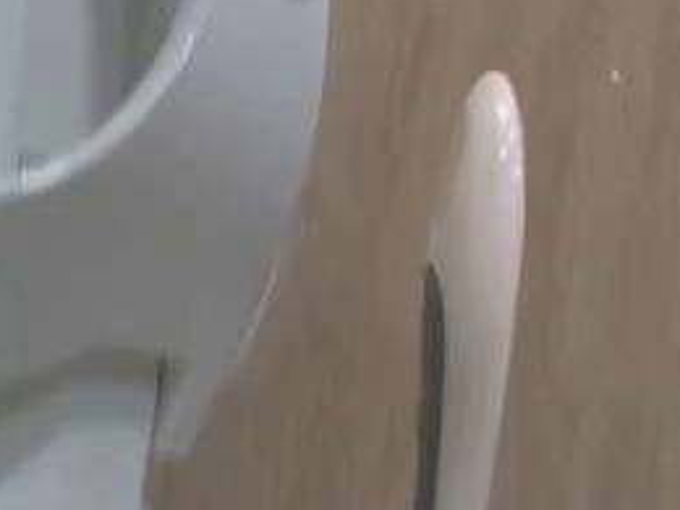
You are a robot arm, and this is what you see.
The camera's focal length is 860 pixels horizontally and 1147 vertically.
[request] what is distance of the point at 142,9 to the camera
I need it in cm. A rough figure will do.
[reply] 46 cm
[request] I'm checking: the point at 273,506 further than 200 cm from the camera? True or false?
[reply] false
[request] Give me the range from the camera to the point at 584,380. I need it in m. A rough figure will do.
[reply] 0.65 m
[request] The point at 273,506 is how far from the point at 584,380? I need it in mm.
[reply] 286 mm
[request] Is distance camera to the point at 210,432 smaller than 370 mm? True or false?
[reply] false
